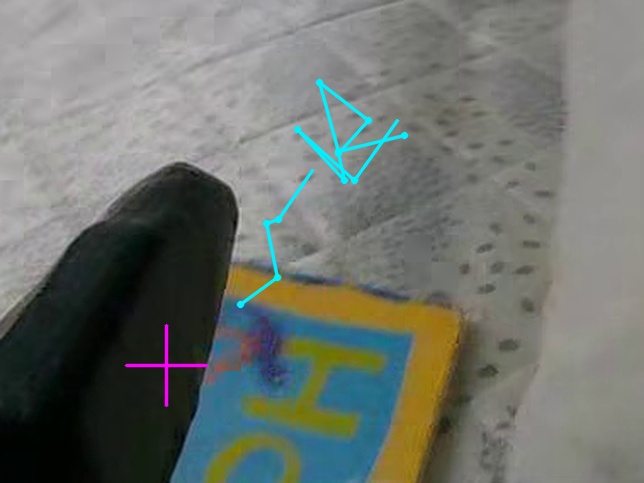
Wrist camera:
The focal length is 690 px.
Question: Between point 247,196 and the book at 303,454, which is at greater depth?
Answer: point 247,196

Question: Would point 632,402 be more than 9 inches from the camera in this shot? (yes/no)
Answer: No.

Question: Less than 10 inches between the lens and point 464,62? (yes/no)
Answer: No.

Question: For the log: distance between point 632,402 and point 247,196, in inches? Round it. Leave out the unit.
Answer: 10

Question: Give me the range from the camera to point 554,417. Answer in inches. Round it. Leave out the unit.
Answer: 7

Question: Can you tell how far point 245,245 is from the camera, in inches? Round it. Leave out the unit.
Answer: 14

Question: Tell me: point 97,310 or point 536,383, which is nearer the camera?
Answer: point 97,310

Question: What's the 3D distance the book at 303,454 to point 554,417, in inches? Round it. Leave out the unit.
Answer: 4

